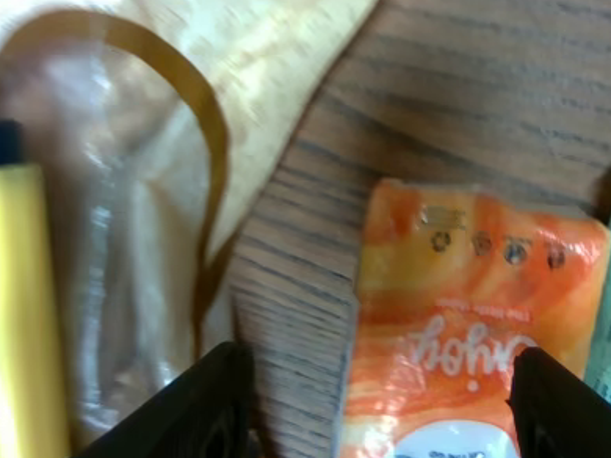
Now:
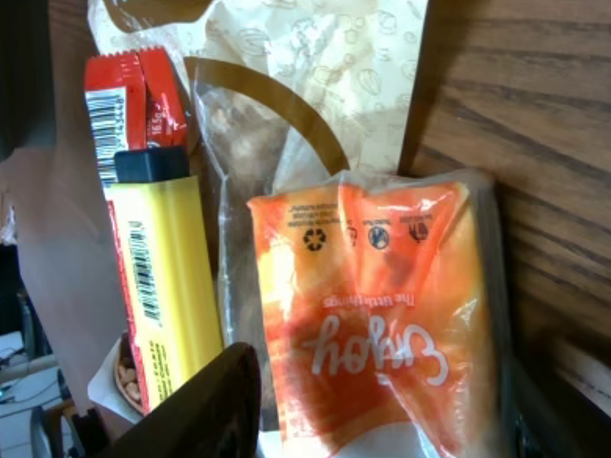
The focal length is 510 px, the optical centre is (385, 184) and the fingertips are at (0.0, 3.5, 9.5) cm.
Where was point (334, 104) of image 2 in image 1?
[235, 90]
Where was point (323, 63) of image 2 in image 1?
[242, 47]
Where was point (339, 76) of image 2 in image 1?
[251, 62]
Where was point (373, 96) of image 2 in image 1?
[278, 88]
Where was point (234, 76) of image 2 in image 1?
[143, 43]
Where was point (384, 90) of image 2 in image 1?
[290, 83]
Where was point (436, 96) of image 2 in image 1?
[319, 94]
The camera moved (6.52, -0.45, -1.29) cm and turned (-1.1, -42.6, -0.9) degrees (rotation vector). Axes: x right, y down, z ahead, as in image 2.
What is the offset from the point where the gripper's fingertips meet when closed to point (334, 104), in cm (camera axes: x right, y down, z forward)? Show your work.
In image 1: (235, 90)
Lens distortion: small
Corrected for the turn = (235, 90) rotated by (1.1, 42.6, 0.9) degrees = (638, 73)
Parallax in x = 638 - 334 = 304 px
Pixels from centre = 638 - 385 = 253 px
Depth = (focal length * move right - pixels from centre * move ahead) / parallax = (510 * 6.52 - 253 * (-1.29)) / 304 = (3325.2 - (-326.37)) / 304 = 3651.57 / 304 = 12.0 cm
Right of the camera = (x - centre x) * depth / focal length = (334 - 385) * 12.0 / 510 = -1.2 cm
Down from the camera = (y - centre y) * depth / focal length = (104 - 184) * 12.0 / 510 = -1.9 cm
Offset = (right, down, depth) - fingertips = (-1.2, -1.9, 12.0) - (0.0, 3.5, 9.5) = (-1.2, -5.4, 2.5) cm
If I closed now, would that point be between the fingertips? no
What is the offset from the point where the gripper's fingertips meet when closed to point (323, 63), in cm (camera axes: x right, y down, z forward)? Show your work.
In image 1: (242, 47)
Lens distortion: small
Corrected for the turn = (242, 47) rotated by (1.1, 42.6, 0.9) degrees = (647, 25)
Parallax in x = 647 - 323 = 324 px
Pixels from centre = 647 - 385 = 262 px
Depth = (focal length * move right - pixels from centre * move ahead) / parallax = (510 * 6.52 - 262 * (-1.29)) / 324 = (3325.2 - (-337.98)) / 324 = 3663.18 / 324 = 11.3 cm
Right of the camera = (x - centre x) * depth / focal length = (323 - 385) * 11.3 / 510 = -1.4 cm
Down from the camera = (y - centre y) * depth / focal length = (63 - 184) * 11.3 / 510 = -2.7 cm
Offset = (right, down, depth) - fingertips = (-1.4, -2.7, 11.3) - (0.0, 3.5, 9.5) = (-1.4, -6.2, 1.8) cm
If I closed now, would that point be between the fingertips? no
